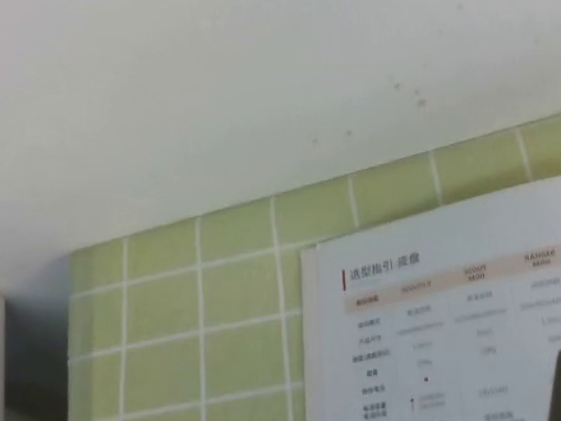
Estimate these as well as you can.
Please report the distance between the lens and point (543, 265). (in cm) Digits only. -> 39.4
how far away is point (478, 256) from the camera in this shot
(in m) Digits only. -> 0.409
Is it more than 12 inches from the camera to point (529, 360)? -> Yes
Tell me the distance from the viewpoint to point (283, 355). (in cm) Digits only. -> 43.7
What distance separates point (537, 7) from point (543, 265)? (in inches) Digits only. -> 5.1
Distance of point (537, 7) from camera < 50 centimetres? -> Yes
